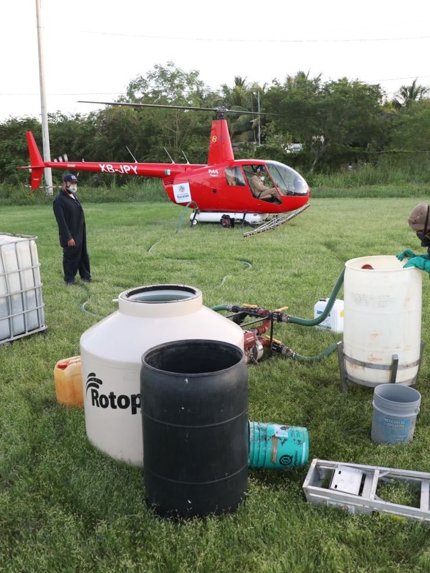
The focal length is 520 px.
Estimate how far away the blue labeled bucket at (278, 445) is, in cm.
312.1
